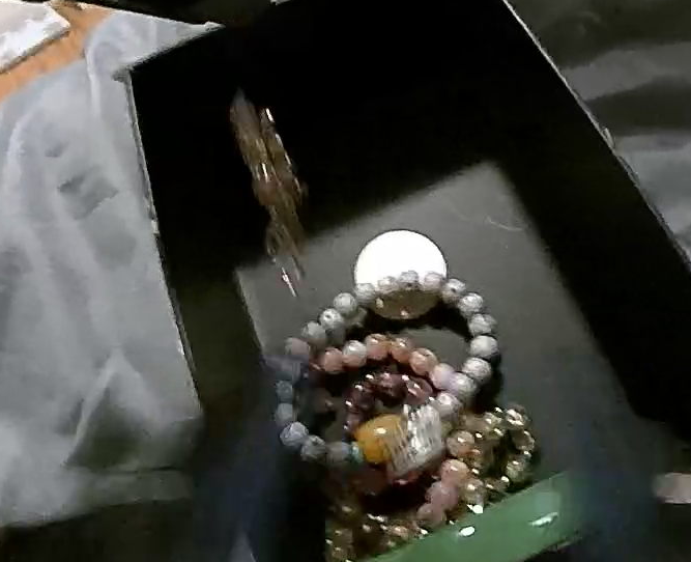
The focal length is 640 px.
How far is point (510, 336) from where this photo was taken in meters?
0.20

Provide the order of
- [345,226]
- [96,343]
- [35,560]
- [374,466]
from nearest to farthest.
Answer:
[35,560]
[374,466]
[96,343]
[345,226]

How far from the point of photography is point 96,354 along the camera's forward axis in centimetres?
19.6

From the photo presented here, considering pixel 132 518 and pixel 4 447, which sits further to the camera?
pixel 4 447

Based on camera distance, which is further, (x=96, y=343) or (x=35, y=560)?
(x=96, y=343)

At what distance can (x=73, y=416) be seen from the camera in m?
0.19

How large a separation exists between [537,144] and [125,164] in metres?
0.14

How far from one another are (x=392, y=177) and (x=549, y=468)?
0.372ft

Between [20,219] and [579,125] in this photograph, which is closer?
[579,125]

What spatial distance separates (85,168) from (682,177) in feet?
0.70

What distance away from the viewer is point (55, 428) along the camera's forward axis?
0.19 m

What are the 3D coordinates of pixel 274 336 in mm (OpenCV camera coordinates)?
(-24, 18, 211)

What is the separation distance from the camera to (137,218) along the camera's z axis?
0.21 meters

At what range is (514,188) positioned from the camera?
21.6cm

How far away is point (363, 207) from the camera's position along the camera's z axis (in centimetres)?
22.4

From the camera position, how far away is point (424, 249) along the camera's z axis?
0.690 feet

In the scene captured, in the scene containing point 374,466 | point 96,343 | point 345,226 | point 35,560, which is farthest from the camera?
point 345,226

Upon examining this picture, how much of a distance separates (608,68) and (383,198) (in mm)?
99

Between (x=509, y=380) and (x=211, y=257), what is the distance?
0.10 metres

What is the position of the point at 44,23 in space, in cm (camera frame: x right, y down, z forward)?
(-95.8, -75.8, 171.1)

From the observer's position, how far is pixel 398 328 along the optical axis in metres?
0.21

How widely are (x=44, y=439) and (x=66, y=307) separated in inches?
1.75

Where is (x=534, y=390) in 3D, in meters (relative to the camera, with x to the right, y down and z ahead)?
(0.056, 0.034, 0.186)
